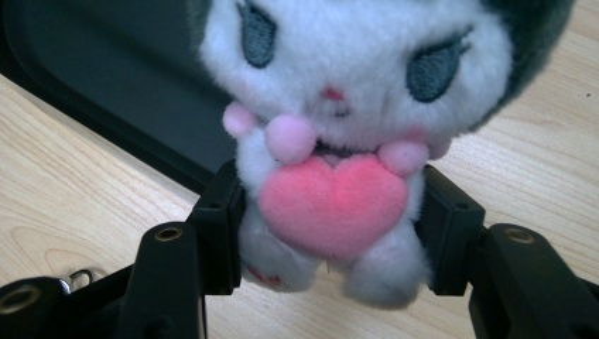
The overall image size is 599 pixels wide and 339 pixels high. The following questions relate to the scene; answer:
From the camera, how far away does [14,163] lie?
21.0cm

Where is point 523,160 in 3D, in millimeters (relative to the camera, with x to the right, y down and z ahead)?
(130, -5, 176)

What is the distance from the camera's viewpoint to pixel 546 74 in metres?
0.179

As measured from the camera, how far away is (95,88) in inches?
8.18

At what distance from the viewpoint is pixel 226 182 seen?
8.7 cm

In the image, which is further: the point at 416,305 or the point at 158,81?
the point at 158,81

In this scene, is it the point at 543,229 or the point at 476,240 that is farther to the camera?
the point at 543,229

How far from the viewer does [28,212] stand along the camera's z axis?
20.6cm

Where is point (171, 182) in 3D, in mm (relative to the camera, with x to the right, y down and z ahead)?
(-82, 9, 197)

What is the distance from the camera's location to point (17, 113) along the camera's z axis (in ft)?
0.702

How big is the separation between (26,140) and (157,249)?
8.67 inches

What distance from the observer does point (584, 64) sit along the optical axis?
17.8 cm

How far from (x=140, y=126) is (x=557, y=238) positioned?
0.260 m

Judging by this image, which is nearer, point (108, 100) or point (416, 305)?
point (416, 305)

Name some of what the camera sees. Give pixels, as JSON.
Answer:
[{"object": "plush toy", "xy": [346, 134]}]

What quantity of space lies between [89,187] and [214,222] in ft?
0.576

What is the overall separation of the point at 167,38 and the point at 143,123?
5.9cm

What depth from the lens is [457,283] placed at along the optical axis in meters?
0.078
